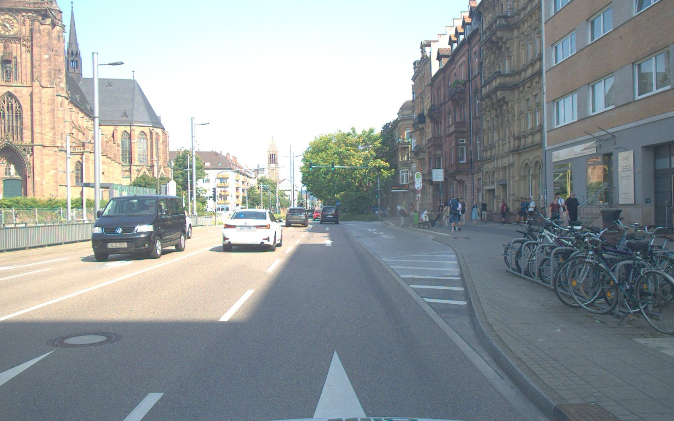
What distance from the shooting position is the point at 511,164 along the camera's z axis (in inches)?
1541

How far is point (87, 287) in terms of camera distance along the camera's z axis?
35.9 ft

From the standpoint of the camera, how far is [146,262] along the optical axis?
53.1ft

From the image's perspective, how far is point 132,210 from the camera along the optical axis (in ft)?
63.3

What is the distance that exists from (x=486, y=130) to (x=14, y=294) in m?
41.6

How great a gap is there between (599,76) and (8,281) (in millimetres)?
25951

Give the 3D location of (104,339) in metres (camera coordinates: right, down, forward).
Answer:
(-2.63, 1.39, 6.46)

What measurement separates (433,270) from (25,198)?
80.7 meters

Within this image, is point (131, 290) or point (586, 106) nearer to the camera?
point (131, 290)

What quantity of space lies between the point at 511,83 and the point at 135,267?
3168 centimetres

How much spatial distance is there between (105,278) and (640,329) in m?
10.2

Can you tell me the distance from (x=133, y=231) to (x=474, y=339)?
13.1 meters

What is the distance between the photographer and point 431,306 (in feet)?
28.9

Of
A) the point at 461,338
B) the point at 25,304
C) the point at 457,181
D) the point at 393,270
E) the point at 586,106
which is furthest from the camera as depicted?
the point at 457,181

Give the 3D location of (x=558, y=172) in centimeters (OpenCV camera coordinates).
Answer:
(1306, -212, 3331)

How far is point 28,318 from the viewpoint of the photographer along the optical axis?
776 centimetres

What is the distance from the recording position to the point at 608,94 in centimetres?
2753

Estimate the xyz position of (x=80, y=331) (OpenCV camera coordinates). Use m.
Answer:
(-3.12, 1.40, 6.92)

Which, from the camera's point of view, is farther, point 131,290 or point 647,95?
point 647,95

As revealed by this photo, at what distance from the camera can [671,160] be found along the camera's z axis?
22762mm

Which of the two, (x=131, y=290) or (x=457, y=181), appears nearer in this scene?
(x=131, y=290)

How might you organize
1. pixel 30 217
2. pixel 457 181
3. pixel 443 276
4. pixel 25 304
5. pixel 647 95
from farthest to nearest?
pixel 30 217, pixel 457 181, pixel 647 95, pixel 443 276, pixel 25 304

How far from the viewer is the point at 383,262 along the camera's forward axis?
15.7 meters
